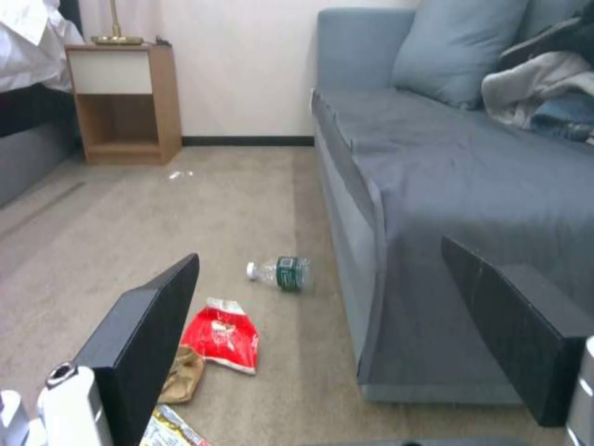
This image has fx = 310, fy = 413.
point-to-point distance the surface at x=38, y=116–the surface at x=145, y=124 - 0.52 meters
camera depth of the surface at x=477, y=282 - 0.11 meters
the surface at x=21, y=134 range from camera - 1.28 meters
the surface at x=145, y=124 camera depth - 1.80 meters
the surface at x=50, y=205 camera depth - 1.19 meters
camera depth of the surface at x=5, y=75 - 1.13 meters
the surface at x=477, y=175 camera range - 0.47 meters
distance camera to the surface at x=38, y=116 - 1.36 meters
